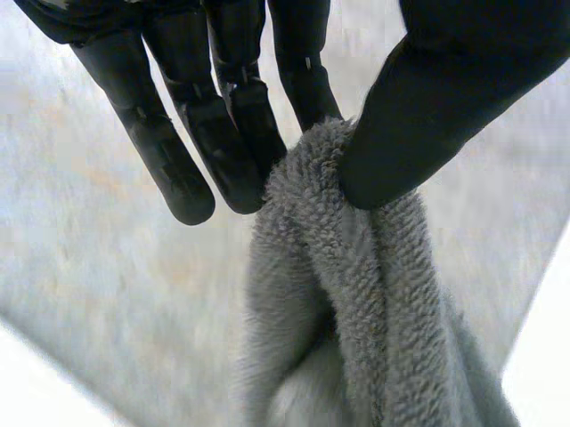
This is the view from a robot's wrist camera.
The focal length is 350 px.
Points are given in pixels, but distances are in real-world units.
The segment joining pixel (36, 90) and pixel (93, 204) has a length of 22.2 cm.
In camera coordinates, pixel (36, 90) has a depth of 54.5 cm.
Measured from the camera, pixel (532, 244) is 48.6 cm away.
